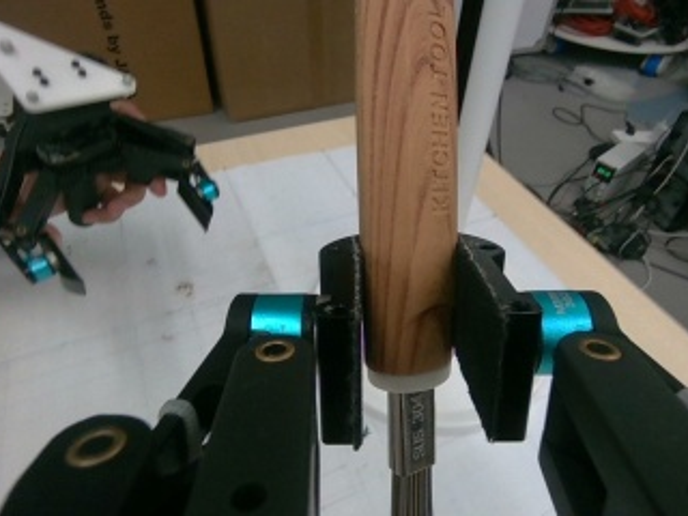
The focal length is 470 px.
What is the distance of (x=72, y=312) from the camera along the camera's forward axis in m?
0.412

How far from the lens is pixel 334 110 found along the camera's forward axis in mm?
1941

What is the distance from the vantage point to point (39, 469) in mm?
49

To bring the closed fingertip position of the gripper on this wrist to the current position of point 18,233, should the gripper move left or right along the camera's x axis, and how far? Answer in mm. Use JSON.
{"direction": "left", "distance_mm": 206}

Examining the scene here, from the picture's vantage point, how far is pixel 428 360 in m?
0.097

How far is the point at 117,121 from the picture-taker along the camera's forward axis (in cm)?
32.8

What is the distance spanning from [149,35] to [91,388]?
1.586 m

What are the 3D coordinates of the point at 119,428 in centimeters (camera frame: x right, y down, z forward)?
(-2.6, 2.0, 5.5)

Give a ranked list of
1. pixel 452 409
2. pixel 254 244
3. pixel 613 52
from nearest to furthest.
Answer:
pixel 452 409, pixel 254 244, pixel 613 52

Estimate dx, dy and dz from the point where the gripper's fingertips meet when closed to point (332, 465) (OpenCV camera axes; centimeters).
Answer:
(-2.0, 13.6, 20.9)

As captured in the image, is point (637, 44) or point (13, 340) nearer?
point (13, 340)

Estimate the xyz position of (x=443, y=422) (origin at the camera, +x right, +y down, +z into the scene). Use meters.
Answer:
(0.072, 0.118, 0.332)

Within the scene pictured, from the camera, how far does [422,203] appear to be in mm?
87

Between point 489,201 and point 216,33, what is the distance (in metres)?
1.397

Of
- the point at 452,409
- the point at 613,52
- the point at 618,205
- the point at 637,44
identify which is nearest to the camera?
the point at 452,409

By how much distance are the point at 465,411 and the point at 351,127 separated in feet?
1.501

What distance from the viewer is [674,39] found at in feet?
7.435

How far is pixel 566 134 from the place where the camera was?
1.886 metres

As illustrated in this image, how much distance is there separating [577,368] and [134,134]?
341mm

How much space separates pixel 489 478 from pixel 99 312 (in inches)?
13.51

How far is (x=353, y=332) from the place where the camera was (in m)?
0.075

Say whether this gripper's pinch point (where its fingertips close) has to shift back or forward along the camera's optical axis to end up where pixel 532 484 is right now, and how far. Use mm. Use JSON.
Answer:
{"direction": "forward", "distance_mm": 199}

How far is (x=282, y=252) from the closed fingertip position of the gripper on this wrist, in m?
0.366

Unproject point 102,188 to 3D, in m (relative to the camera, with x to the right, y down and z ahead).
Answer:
(-0.186, -0.054, 0.365)

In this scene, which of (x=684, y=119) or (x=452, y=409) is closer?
(x=452, y=409)

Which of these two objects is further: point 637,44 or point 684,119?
point 637,44

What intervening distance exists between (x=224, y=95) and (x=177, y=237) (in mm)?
1439
